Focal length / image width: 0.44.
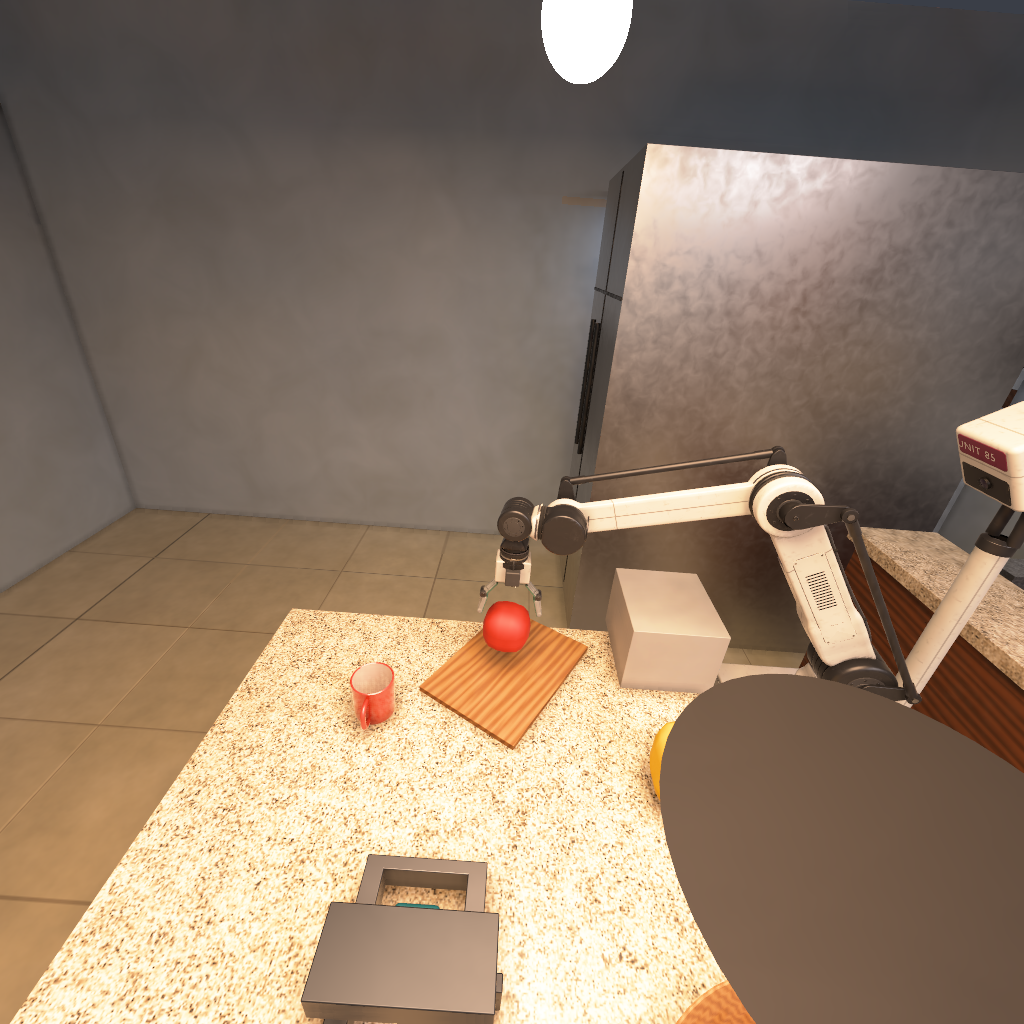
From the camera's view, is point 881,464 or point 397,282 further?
point 397,282

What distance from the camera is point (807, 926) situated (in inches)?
6.19

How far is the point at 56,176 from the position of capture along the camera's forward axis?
262.4 centimetres

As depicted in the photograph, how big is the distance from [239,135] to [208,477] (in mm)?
2108

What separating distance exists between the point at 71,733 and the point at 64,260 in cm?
267.2

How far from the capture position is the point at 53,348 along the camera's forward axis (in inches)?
112.58

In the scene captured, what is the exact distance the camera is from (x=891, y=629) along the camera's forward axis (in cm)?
87.6

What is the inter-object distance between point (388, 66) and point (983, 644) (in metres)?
3.379

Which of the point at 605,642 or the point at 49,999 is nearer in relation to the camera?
the point at 49,999

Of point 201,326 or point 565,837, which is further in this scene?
point 201,326

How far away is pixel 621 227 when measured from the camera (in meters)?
1.995

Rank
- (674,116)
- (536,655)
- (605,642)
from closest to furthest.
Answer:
(536,655), (605,642), (674,116)

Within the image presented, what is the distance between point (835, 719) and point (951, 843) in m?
0.057

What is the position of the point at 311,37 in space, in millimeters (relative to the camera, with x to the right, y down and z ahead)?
(-976, -2309, 2326)

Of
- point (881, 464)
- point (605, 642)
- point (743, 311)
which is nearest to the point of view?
point (605, 642)

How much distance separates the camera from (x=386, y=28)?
2303 millimetres

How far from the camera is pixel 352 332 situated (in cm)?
295.6

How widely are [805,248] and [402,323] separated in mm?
2108

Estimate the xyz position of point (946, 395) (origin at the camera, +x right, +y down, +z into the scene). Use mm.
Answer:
(1818, -487, 2001)

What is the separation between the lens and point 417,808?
872 millimetres

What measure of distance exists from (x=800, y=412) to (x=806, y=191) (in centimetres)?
81.7

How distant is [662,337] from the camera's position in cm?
192.9

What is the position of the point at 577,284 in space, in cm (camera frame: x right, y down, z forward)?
(38.3, -132.9, 279.4)
